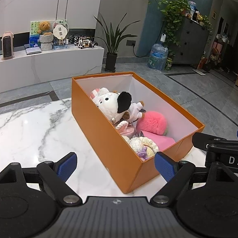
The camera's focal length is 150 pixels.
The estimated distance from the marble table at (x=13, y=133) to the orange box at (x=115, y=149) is 29.2 centimetres.
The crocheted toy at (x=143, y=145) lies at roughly 27.9 centimetres from the camera.
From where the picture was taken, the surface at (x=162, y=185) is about 31.8 centimetres away.
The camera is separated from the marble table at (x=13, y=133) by 34.7 centimetres.
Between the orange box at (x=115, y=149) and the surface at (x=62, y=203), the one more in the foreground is the surface at (x=62, y=203).
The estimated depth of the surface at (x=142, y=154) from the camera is 26.7 centimetres.
